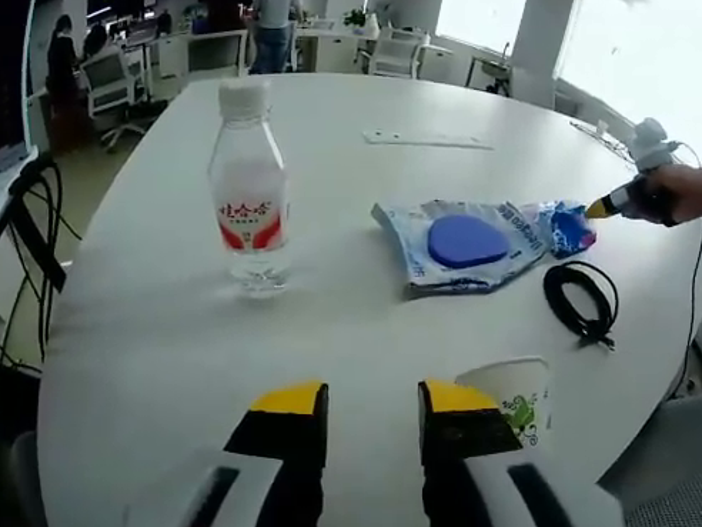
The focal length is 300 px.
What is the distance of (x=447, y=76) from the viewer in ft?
9.553

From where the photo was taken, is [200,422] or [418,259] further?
[418,259]

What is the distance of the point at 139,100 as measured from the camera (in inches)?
78.99

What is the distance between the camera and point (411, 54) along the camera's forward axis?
253.2 cm

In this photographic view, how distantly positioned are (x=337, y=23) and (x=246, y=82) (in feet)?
15.042

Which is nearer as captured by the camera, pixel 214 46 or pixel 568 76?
pixel 214 46

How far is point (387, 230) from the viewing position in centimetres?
30.2

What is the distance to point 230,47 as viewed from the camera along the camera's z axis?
1509 mm

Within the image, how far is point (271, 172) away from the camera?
0.177 m

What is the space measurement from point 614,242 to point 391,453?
0.524m

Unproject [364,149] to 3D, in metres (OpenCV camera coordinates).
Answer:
(0.021, -0.190, 0.478)

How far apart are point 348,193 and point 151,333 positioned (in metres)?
0.282

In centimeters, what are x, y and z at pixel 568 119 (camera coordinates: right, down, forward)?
(115.2, -76.9, 116.1)

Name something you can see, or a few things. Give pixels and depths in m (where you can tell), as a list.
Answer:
- blue tissue pack (568, 229): 0.371 m
- clear water bottle (248, 190)
- blue disc (465, 243): 0.317 m
- white table (166, 340): 0.215 m
- paper cup (508, 394): 0.152 m
- black coiled cable (581, 297)

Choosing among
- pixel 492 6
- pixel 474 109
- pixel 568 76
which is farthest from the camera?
pixel 492 6

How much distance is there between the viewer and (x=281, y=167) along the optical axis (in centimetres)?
18.4

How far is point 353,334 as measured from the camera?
24.2cm

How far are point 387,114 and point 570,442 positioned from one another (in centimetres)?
66.8
